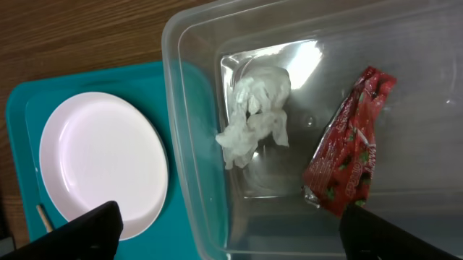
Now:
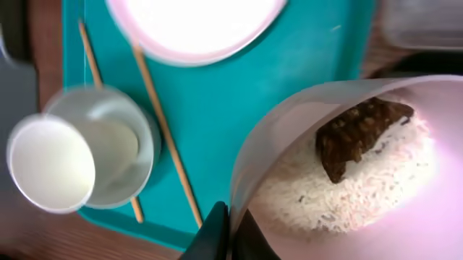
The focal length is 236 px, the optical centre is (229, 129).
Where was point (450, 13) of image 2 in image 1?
[282, 186]
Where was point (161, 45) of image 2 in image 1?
hidden
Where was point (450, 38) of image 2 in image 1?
[289, 200]
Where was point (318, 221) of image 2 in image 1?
out of view
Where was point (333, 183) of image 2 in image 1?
out of view
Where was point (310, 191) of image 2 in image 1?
out of view
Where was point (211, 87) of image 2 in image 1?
[143, 241]
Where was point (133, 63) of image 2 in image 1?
hidden
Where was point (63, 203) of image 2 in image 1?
out of view
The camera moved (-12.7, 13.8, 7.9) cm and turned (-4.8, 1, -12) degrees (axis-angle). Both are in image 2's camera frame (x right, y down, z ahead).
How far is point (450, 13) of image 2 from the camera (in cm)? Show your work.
Same point in image 1: (282, 186)
Lens distortion: small
Corrected for the turn = (282, 186) rotated by (4.8, -1, 12) degrees = (266, 174)
Shift in x = 266 - 450 = -184 px
Pixels from centre = 266 - 229 = 37 px
Depth = (focal length * move right - pixels from centre * move ahead) / shift = (236 * (-12.7) - 37 * 7.9) / (-184) = (-2997.2 - 292.3) / (-184) = -3289.5 / (-184) = 17.9 cm
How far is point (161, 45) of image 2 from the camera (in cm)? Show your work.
Same point in image 1: hidden, so can't triangulate
Depth ~ 23.4 cm
